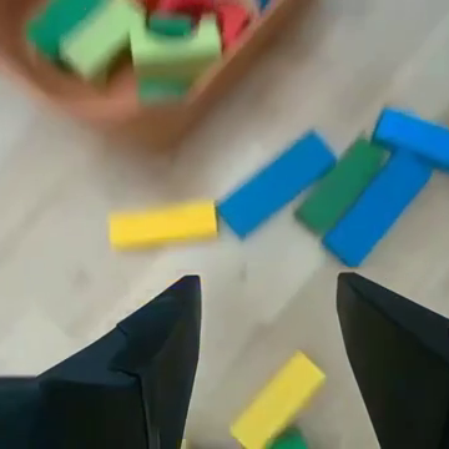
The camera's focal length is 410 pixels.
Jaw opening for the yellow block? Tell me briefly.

That'd be about 2.8 centimetres.

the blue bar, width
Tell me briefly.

About 3.0 centimetres, judging by the image.

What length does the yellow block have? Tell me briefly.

7.7 centimetres or so.

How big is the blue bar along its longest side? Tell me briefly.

Around 9.5 centimetres long.

